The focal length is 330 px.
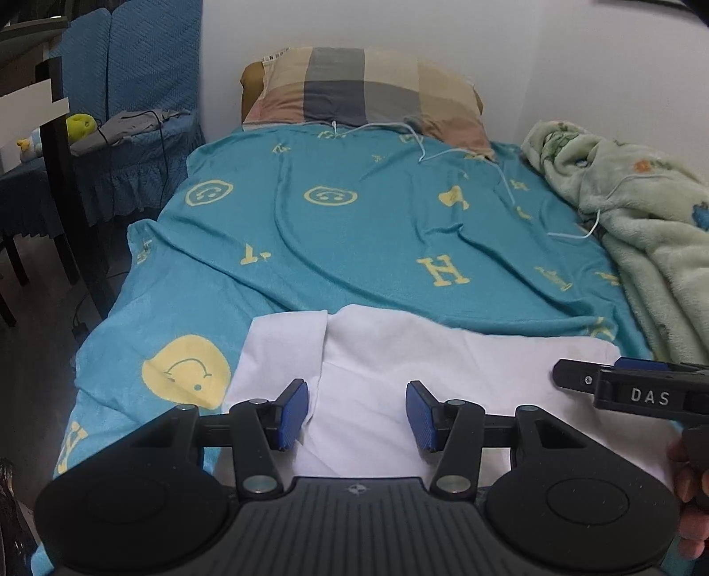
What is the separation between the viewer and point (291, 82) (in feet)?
2.52

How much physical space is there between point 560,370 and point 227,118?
1.28 metres

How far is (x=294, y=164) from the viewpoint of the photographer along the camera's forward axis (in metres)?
0.53

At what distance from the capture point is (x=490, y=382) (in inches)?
7.77

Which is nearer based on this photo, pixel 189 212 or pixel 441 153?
pixel 189 212

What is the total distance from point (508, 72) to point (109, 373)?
4.986 feet

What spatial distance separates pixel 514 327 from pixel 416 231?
198 mm

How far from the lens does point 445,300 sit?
0.31 m

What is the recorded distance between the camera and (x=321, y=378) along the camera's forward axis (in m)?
0.17

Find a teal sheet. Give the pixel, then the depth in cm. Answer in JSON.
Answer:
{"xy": [355, 231], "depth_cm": 38.2}

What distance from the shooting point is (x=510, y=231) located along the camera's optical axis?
462mm

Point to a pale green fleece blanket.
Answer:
(643, 231)

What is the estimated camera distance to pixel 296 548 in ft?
0.14

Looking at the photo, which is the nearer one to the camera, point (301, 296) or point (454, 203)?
point (301, 296)

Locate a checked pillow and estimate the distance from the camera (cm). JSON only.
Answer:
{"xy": [368, 93], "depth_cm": 79.7}

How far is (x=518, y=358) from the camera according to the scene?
21.9 cm

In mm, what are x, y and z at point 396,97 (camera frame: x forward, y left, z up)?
(814, -111, 615)

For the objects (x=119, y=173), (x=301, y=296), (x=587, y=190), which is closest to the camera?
(x=301, y=296)

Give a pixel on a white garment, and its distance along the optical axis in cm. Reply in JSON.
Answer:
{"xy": [421, 355], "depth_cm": 20.0}

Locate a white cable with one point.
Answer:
(500, 170)

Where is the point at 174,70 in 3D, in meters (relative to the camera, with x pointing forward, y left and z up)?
(0.803, 0.650, 0.849)

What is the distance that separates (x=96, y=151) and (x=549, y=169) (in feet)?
3.85
